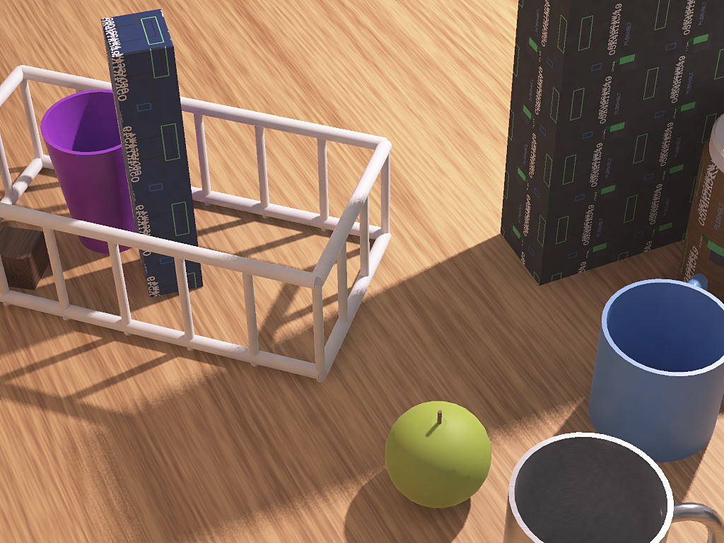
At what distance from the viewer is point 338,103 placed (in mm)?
1166

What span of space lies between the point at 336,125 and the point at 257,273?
28.2cm

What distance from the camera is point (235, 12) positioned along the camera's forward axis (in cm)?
126.1

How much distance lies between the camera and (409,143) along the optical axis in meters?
1.127

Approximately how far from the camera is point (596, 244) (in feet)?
3.301

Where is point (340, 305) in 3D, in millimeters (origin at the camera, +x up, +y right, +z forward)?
(-23, -15, 962)

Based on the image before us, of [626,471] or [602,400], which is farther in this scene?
[602,400]

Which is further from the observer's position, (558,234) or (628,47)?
(558,234)

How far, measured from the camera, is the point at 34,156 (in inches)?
43.42

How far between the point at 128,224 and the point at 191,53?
0.247m

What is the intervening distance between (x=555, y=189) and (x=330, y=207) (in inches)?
7.73

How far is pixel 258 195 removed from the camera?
3.559 ft

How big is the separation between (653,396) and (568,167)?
0.171 meters

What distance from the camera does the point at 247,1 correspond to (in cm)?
127.3

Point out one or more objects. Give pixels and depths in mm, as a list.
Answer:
- cup (90, 172): 975 mm
- box (153, 141): 914 mm

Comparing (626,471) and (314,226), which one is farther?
(314,226)

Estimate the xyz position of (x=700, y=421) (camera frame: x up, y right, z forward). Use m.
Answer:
(-0.092, 0.208, 0.878)

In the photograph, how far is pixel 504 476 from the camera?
891 millimetres
